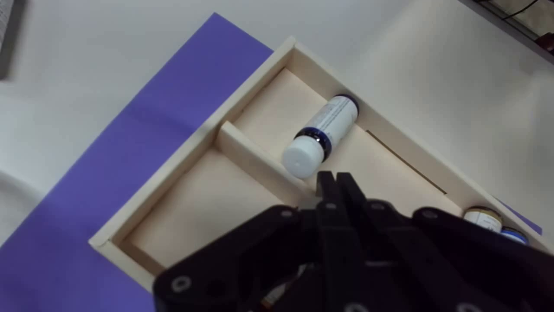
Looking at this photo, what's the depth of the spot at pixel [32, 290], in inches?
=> 6.1 inches
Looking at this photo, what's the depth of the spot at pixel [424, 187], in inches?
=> 9.7 inches
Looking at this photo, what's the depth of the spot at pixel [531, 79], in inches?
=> 13.9 inches
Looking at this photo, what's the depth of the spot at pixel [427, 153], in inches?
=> 9.1 inches
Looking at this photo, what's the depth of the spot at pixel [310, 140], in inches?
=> 7.3 inches
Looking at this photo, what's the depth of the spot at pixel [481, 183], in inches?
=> 10.8 inches
